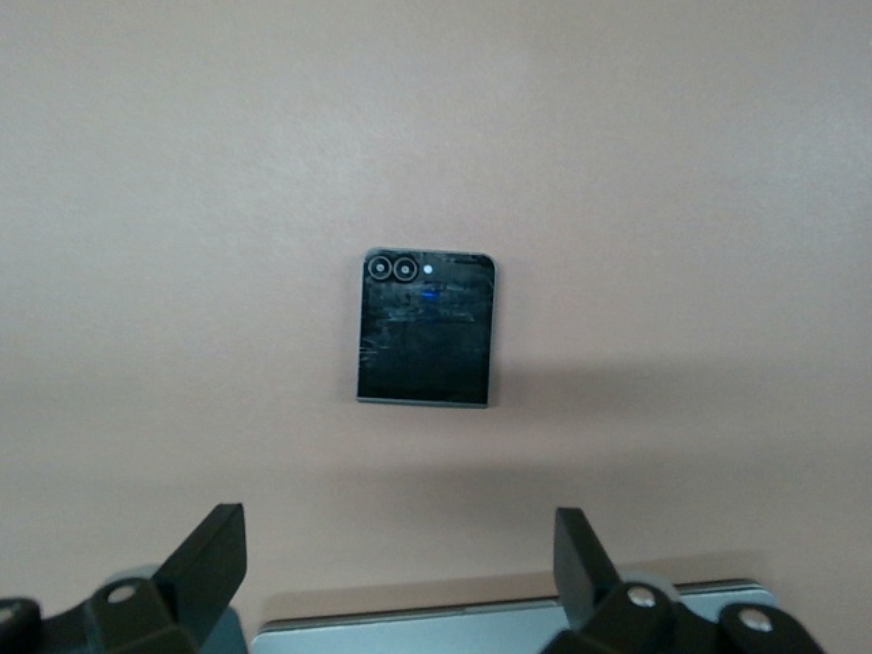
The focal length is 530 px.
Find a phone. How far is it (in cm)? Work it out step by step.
Position in the image: (428, 300)
Edge pixels: (422, 404), (430, 251)
Span in the image = √((430 - 422)² + (404 - 251)²) = 153 px
Real span ≈ 8.2 cm
Distance from the camera = focal length · real span / span in the image = 530 · 8.2 / 153 = 28.4 cm
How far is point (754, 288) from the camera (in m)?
0.293
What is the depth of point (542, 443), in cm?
30.2
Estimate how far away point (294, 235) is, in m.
0.292
